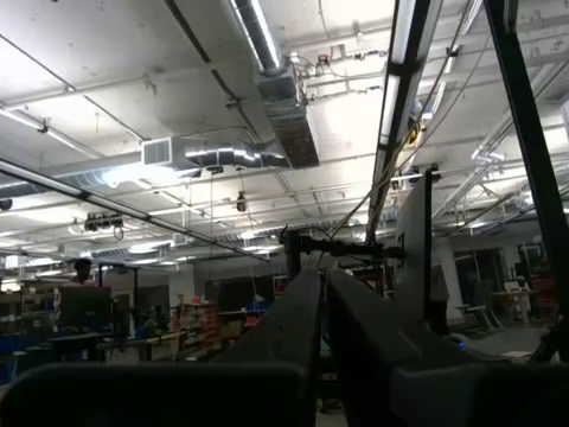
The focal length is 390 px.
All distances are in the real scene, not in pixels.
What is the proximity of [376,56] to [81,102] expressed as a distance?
7.780 ft

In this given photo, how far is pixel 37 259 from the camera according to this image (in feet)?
15.84

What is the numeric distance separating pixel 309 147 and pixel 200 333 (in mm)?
2737

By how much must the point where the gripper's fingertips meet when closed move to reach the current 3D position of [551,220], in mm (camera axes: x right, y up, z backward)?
(492, 8, -603)

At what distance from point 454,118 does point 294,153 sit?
1.63 metres

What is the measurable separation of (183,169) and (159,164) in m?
0.21

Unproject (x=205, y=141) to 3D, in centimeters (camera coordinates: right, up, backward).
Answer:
(-71.1, 64.5, -347.0)

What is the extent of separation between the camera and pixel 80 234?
4.94 m

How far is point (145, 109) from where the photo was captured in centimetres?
330.0

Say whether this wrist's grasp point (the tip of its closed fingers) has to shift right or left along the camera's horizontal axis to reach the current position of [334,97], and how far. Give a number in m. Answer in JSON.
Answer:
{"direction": "right", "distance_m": 0.406}

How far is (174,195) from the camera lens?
4.82 metres

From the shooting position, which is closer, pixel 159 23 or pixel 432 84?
pixel 159 23

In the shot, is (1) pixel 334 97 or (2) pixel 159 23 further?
(1) pixel 334 97

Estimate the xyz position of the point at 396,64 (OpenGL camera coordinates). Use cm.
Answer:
(62.0, 82.5, -212.2)

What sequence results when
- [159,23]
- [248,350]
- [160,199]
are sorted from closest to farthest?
[248,350]
[159,23]
[160,199]

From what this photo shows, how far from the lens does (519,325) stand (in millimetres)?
4362

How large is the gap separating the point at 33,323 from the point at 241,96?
3373 mm

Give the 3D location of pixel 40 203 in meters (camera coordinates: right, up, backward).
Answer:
(-2.850, 0.117, -4.476)

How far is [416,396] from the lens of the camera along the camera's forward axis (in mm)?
48

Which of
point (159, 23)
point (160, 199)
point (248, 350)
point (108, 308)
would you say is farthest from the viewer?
point (160, 199)

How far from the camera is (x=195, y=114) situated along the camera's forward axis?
342.2 cm

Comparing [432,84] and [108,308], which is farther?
[108,308]

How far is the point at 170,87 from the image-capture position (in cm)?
306.3

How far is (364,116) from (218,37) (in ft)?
4.96

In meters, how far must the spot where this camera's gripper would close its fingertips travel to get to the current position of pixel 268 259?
5.08

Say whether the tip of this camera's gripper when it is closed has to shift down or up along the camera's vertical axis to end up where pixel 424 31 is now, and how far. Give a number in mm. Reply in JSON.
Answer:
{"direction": "up", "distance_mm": 912}

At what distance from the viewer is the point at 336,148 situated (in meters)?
4.01
